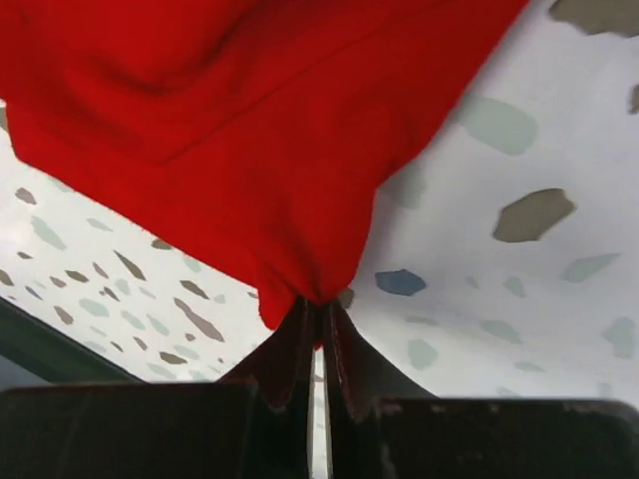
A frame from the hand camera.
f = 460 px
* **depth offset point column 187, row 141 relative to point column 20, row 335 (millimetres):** -191
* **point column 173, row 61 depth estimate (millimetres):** 109
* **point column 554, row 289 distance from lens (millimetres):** 122
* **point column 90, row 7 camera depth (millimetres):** 109
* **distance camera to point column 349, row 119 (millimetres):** 104
